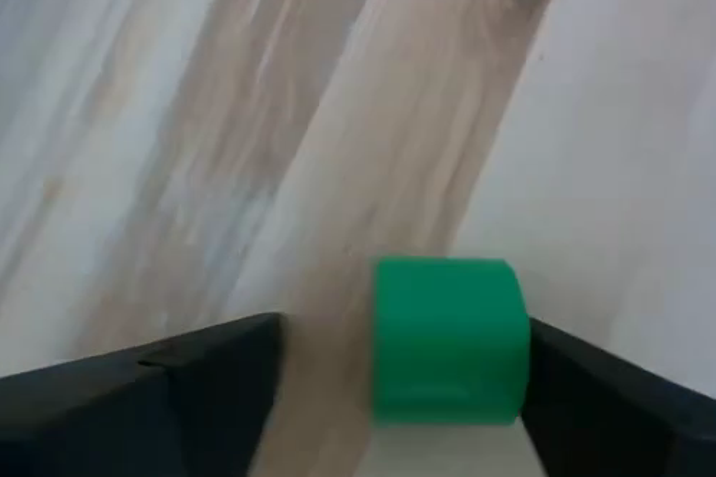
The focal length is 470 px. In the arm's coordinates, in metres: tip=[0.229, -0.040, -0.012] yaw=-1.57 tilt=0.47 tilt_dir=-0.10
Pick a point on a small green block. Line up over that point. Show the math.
Small green block: pixel (447, 338)
Spot straight below the gripper: (389, 335)
Error right in the picture: about 0.008 m
Error up in the picture: about 0.001 m
Picture right, in the arm's axes = (cos(yaw), sin(yaw)) = (cos(-1.57), sin(-1.57)) = (0.001, -1.000)
Picture up, in the arm's axes = (-sin(yaw), cos(yaw)) = (1.000, 0.001)
Move = error right * picture right + error up * picture up = 0.008 * (0.001, -1.000) + 0.001 * (1.000, 0.001) = (0.001, -0.008) m
Target = tip + move = (0.229, -0.040) + (0.001, -0.008) = (0.230, -0.048) m
Length of the move = sqrt(0.001^2 + (-0.008)^2) = 0.008 m
Lined up already (within 0.02 m)? 0.008 < 0.02, so yes
